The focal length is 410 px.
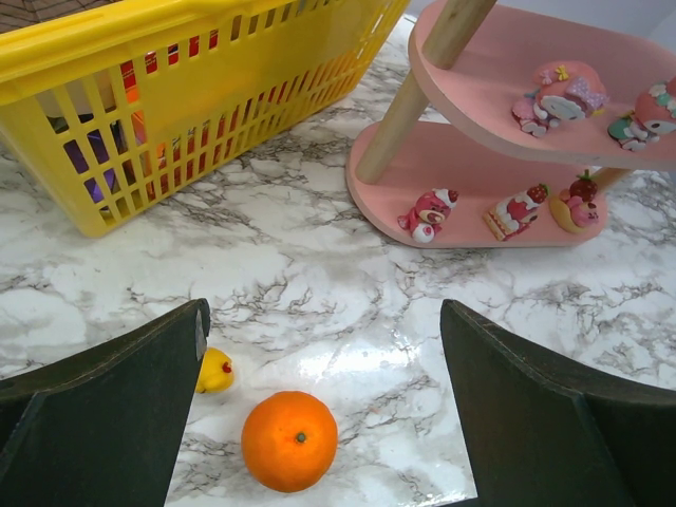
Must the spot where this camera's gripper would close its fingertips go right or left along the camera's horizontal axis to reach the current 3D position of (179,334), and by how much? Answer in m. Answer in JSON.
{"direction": "left", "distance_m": 0.042}

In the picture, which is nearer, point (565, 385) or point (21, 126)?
point (565, 385)

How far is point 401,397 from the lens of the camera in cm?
41.3

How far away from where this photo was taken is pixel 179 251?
15.95 inches

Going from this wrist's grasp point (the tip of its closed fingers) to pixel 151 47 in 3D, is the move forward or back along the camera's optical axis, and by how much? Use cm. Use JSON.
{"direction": "forward", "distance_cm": 6.9}

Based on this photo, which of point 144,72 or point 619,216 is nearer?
point 144,72

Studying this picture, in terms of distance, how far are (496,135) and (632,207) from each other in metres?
0.48

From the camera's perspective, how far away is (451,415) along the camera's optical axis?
0.42 meters

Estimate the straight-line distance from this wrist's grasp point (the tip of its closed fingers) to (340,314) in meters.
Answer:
0.28

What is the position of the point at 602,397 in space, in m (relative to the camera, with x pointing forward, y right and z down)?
(0.063, 0.040, 0.021)

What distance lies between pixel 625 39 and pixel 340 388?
0.49 metres

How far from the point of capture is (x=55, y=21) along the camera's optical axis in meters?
0.18

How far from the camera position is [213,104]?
1.089ft

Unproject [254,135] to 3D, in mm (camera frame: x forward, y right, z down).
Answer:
(440, -93, -131)

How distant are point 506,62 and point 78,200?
0.37 m

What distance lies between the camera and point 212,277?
15.93 inches

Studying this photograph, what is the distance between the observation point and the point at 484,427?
0.346 ft

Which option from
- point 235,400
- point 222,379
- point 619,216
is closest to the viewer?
point 222,379

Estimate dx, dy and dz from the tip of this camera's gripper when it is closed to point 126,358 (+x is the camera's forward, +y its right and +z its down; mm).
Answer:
(-55, -43, 4)

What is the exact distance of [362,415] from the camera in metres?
0.40

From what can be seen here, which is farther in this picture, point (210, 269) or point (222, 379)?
point (210, 269)

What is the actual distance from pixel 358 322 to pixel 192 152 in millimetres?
231

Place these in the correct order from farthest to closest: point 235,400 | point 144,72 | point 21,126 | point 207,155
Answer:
point 207,155, point 235,400, point 144,72, point 21,126

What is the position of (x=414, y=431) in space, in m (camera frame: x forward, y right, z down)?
(0.403, 0.072, 0.169)

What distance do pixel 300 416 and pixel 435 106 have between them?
26.6 centimetres

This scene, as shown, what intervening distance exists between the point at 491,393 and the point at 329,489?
0.31 meters

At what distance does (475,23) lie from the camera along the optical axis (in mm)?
299
